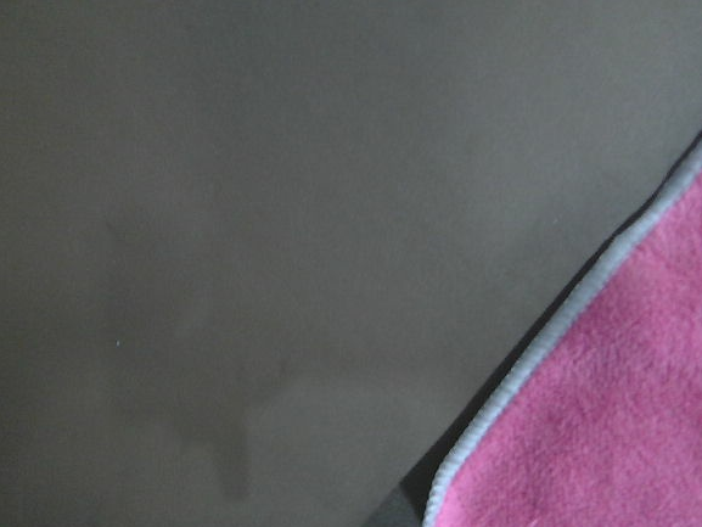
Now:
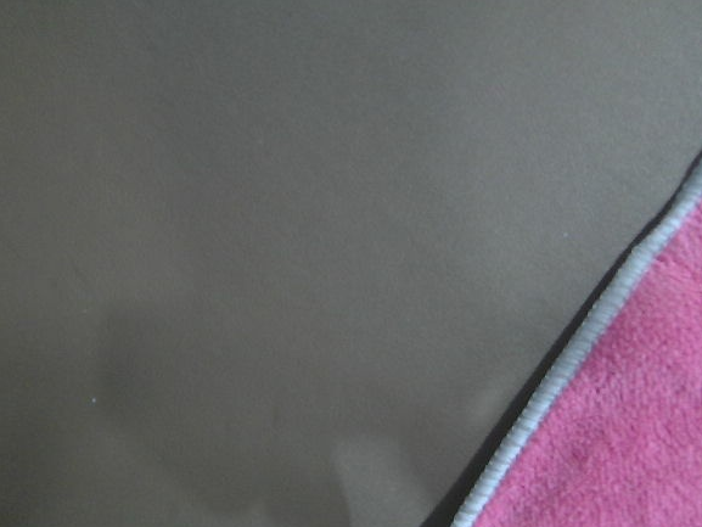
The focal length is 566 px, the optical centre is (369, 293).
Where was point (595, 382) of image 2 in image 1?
[573, 354]
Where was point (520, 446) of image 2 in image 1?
[501, 406]
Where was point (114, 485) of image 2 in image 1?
[138, 419]
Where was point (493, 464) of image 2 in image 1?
[476, 421]
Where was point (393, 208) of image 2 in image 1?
[402, 187]
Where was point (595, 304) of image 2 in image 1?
[577, 285]
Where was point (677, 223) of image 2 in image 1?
[656, 217]
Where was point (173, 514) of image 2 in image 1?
[188, 449]
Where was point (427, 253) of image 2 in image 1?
[430, 230]
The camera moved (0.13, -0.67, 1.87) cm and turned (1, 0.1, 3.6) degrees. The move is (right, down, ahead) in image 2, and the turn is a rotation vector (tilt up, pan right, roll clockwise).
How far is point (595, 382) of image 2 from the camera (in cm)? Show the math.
Match in image 1: (573, 354)
Lens distortion: small
Without the rotation = (573, 354) rotated by (-1, -0.1, -3.6) degrees = (576, 351)
Shift in y = 351 - 382 = -31 px
Pixels from centre = 351 - 293 = 58 px
Depth = (focal length * move down - pixels from centre * move ahead) / shift = (566 * (-0.67) - 58 * 1.87) / (-31) = (-379.22 - 108.46) / (-31) = -487.68 / (-31) = 15.7 cm
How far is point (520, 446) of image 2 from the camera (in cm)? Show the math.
Match in image 1: (501, 406)
Lens distortion: small
Without the rotation = (501, 406) rotated by (-1, -0.1, -3.6) degrees = (508, 408)
Shift in y = 408 - 446 = -38 px
Pixels from centre = 408 - 293 = 115 px
Depth = (focal length * move down - pixels from centre * move ahead) / shift = (566 * (-0.67) - 115 * 1.87) / (-38) = (-379.22 - 215.05) / (-38) = -594.27 / (-38) = 15.6 cm
